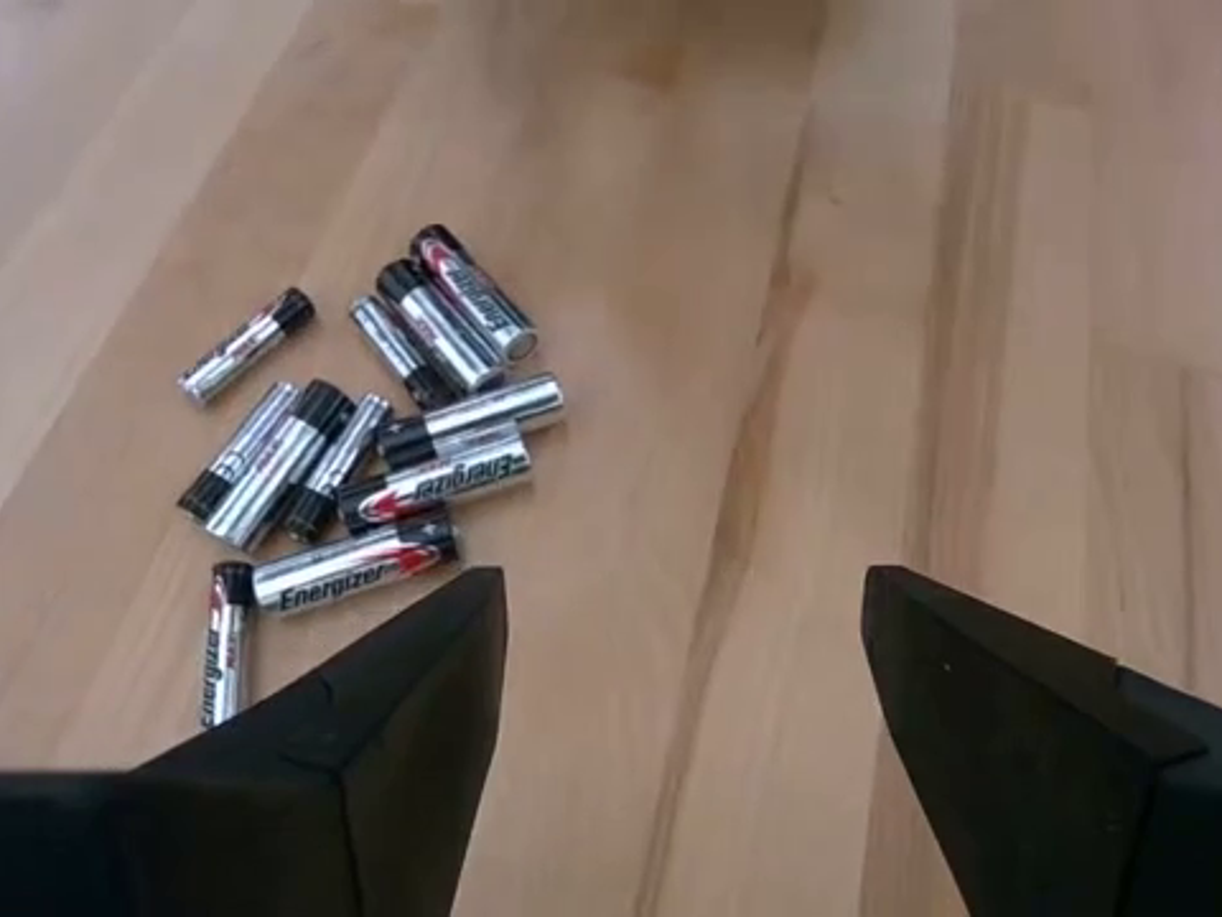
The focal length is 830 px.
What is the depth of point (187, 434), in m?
0.23
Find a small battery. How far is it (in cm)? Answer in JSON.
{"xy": [492, 314], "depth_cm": 23.3}
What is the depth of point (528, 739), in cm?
19.5
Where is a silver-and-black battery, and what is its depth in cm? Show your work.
Pixel: (243, 518)
Endpoints: (225, 542), (335, 391)
Apparent size = √((335 − 225)² + (542 − 391)²) = 187 px
Real size ≈ 4.8 cm
Depth = focal length × real size ÷ apparent size = 830 × 4.8 ÷ 187 = 21.3 cm
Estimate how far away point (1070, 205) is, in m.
0.27
